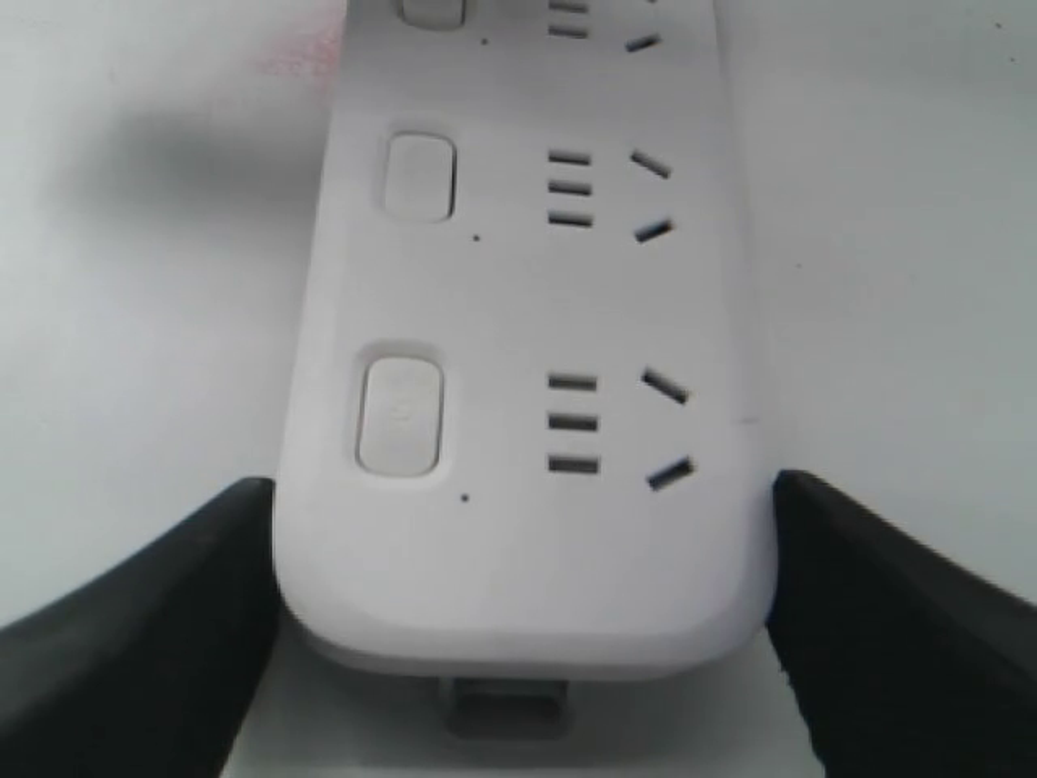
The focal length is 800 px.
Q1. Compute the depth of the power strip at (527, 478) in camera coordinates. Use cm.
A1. approx. 10.3 cm

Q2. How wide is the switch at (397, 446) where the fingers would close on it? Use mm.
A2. approx. 10 mm

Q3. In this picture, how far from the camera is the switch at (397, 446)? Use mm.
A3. approx. 103 mm

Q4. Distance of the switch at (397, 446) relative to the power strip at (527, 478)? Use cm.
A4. approx. 1.7 cm

